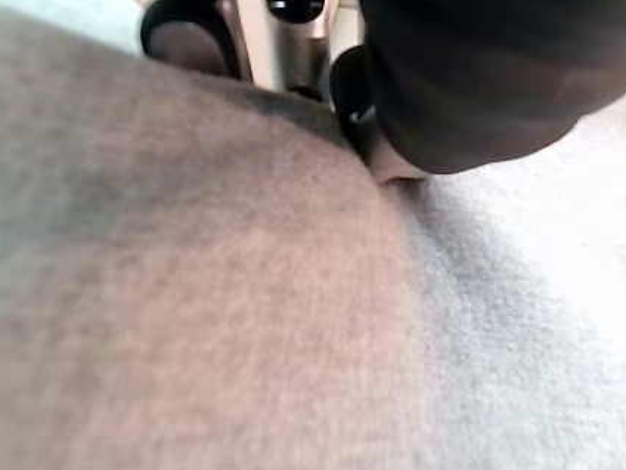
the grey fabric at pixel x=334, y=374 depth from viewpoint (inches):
3
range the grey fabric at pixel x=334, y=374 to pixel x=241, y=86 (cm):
6
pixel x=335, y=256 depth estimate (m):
0.10
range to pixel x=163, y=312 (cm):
8
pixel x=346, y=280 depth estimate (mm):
95
